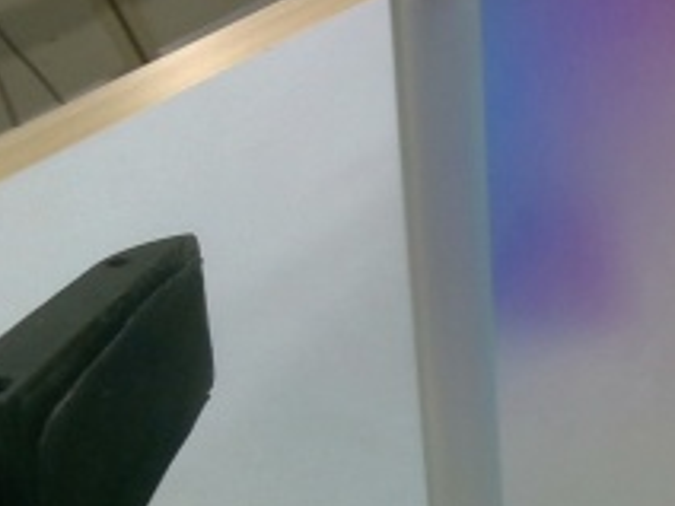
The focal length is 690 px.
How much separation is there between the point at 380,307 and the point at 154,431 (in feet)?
0.45

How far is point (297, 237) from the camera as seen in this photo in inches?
10.09

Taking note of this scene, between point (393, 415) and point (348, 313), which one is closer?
point (393, 415)

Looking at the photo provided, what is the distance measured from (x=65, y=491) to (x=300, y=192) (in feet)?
0.69

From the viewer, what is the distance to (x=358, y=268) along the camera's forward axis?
23.6cm

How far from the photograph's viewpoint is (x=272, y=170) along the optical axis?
0.29 m

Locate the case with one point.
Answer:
(609,233)

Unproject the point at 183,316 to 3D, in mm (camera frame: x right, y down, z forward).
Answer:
(-19, 8, 94)

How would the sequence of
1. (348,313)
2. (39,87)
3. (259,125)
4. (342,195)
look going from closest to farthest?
(348,313)
(342,195)
(259,125)
(39,87)

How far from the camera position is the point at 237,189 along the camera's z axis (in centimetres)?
28.8

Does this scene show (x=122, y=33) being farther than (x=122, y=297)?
Yes

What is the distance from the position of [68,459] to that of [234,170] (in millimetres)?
233

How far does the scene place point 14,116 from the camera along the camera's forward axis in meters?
1.35

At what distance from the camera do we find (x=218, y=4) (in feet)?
4.82

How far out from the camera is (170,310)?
0.295 ft

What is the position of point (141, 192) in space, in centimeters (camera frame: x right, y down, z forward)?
(-8.0, -2.6, 30.3)

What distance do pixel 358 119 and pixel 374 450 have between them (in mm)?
157

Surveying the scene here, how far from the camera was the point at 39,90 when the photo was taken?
135.6cm
